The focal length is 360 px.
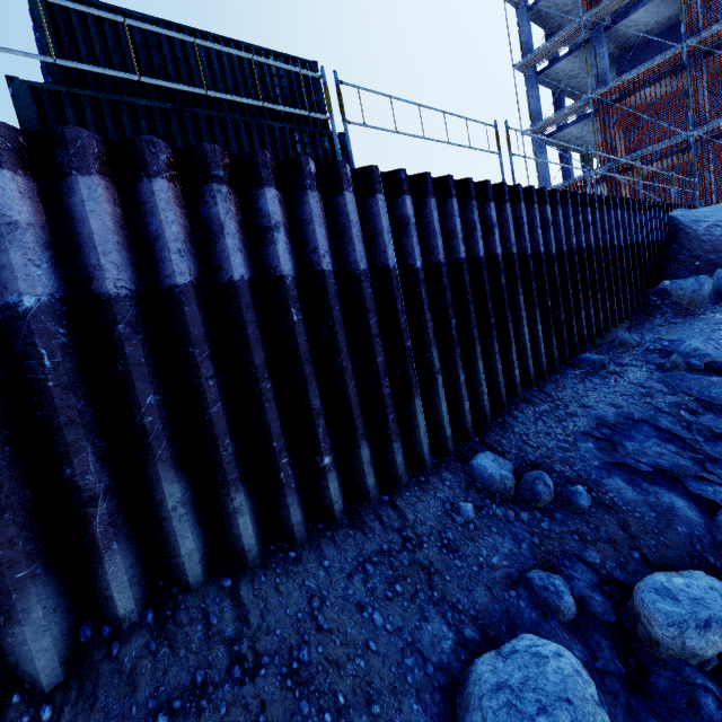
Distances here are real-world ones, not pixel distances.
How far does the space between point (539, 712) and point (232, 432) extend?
122 inches

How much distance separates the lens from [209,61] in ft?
27.1

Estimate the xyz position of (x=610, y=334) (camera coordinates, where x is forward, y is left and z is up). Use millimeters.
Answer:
(8898, -6159, 653)

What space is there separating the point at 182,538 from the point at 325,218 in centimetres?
353

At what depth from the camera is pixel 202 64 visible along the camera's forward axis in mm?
8156

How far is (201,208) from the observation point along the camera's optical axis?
131 inches

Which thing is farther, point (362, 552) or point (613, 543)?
point (613, 543)

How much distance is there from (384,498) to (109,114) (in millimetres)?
7448

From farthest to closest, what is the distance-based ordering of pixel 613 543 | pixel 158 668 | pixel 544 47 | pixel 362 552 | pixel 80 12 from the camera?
pixel 544 47 → pixel 80 12 → pixel 613 543 → pixel 362 552 → pixel 158 668

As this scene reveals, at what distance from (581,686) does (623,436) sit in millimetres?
4088

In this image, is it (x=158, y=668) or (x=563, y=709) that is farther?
(x=158, y=668)

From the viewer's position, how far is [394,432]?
4551mm

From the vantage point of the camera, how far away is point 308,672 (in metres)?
2.92

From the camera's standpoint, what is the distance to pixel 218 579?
128 inches

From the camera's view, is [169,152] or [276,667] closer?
[276,667]

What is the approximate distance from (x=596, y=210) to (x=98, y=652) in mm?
11229

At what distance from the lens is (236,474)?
3.35 meters

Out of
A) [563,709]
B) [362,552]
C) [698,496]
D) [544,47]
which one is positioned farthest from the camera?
[544,47]

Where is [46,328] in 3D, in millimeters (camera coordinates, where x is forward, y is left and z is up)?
(2572, 2239, 229)

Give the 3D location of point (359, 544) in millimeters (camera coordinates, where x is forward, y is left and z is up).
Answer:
(3863, 18, -1962)

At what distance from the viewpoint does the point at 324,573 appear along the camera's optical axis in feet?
11.6

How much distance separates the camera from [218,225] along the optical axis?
3336 millimetres

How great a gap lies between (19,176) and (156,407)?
189 centimetres
